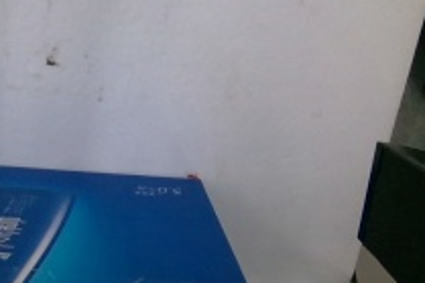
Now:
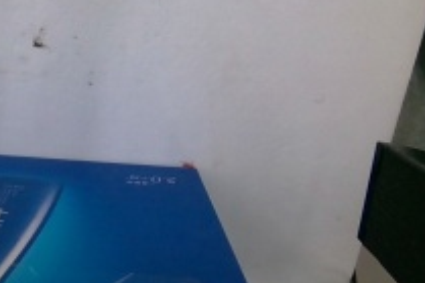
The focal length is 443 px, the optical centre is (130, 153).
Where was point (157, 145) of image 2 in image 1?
[163, 157]
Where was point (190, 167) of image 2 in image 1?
[194, 178]
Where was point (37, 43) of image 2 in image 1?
[50, 62]
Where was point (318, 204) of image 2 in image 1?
[316, 212]
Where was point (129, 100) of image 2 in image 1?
[136, 114]
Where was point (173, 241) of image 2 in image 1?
[180, 248]
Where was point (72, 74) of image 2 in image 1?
[82, 90]
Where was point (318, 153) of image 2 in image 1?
[315, 164]
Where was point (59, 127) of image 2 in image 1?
[71, 140]
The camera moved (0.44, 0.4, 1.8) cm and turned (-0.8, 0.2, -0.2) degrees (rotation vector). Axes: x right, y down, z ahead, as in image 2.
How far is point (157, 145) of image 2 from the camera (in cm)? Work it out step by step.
Same point in image 1: (163, 157)
Lens distortion: small
Without the rotation = (163, 157) rotated by (0.8, -0.2, 0.2) degrees = (161, 151)
Shift in y = 151 − 145 = 6 px, too small to triangulate
Depth ≈ 32.3 cm
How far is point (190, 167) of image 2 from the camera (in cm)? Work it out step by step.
Same point in image 1: (194, 178)
Lens distortion: small
Without the rotation = (194, 178) rotated by (0.8, -0.2, 0.2) degrees = (192, 172)
Shift in y = 172 − 167 = 5 px, too small to triangulate
Depth ≈ 32.9 cm
